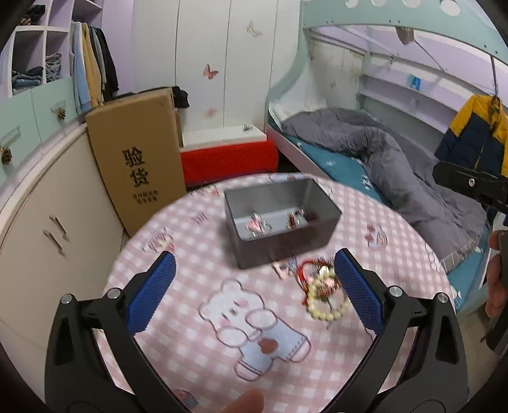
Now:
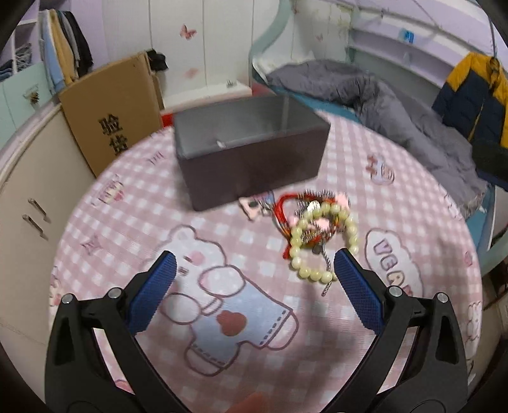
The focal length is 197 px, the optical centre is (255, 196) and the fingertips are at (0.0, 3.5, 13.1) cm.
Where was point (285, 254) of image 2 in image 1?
[304, 302]
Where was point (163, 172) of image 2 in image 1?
[209, 233]
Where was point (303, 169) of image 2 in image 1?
[318, 241]
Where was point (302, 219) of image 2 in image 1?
[315, 279]
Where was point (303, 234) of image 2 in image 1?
[316, 289]
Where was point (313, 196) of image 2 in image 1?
[324, 262]
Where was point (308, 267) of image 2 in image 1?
[318, 311]
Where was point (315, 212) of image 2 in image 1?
[325, 274]
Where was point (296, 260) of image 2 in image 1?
[311, 306]
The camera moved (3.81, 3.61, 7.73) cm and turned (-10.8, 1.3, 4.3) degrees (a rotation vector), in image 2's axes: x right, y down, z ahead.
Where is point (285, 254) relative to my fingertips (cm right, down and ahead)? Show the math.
Match in image 1: (304, 302)
Lens distortion: too large to triangulate
Estimated depth ≈ 15.7 cm
Right of the camera ≈ 2.5 cm
Down from the camera ≈ 4.9 cm
Offset = (right, down, depth) - fingertips = (2.5, 4.9, 15.7) - (0.0, 3.5, 13.1) = (2.5, 1.4, 2.6) cm
Between the fingers? no
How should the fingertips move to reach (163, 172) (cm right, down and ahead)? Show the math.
Match in image 1: (209, 233)
Lens distortion: too large to triangulate
Estimated depth ≈ 22.4 cm
Right of the camera ≈ -11.4 cm
Down from the camera ≈ -3.0 cm
Offset = (right, down, depth) - fingertips = (-11.4, -3.0, 22.4) - (0.0, 3.5, 13.1) = (-11.4, -6.5, 9.3) cm
Between the fingers? no
